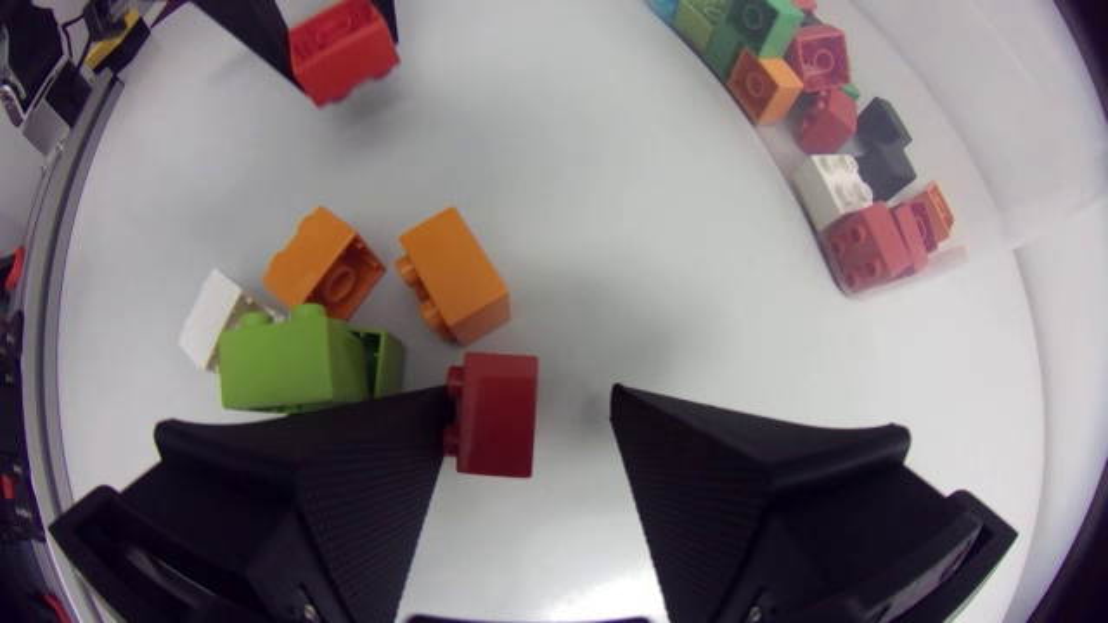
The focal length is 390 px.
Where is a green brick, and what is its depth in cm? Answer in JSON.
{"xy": [296, 360], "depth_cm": 7.4}
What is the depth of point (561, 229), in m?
0.15
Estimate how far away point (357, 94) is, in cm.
16.5
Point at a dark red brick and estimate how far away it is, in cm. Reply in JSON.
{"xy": [497, 412], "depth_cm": 9.6}
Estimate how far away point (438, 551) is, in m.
0.11
